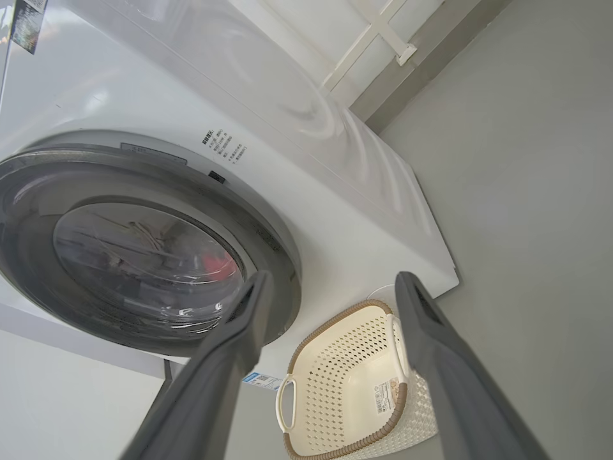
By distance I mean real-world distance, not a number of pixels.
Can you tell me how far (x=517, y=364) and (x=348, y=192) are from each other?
334 millimetres

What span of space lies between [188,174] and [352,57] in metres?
0.876

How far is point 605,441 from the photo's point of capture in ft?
1.009

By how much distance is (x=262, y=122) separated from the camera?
0.392 meters

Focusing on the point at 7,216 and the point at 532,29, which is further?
the point at 532,29

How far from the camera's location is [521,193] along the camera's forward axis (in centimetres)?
53.8

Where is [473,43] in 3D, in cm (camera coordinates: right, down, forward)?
(47.9, -53.6, 87.0)

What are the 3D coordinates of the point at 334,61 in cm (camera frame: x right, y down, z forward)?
(9.3, -57.3, 106.0)

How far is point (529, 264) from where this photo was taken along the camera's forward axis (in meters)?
0.470

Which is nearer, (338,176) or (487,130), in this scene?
(338,176)

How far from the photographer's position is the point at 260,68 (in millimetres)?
502

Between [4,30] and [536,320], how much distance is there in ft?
2.296

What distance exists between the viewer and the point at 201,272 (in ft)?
2.155

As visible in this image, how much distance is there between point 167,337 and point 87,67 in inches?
18.57

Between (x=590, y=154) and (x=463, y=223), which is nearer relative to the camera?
(x=590, y=154)

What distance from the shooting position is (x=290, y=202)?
422 mm

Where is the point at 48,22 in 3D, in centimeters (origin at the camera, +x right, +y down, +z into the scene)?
(-24.0, -19.3, 29.0)

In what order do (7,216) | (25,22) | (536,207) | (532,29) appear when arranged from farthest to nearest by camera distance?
(532,29) → (536,207) → (7,216) → (25,22)

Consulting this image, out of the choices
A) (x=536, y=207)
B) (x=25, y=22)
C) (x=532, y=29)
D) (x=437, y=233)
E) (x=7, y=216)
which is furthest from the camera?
(x=532, y=29)

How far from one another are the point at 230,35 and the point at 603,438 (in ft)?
2.352

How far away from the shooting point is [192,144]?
369 millimetres

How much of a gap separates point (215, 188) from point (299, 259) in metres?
0.172

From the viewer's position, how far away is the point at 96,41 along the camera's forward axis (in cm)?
30.0
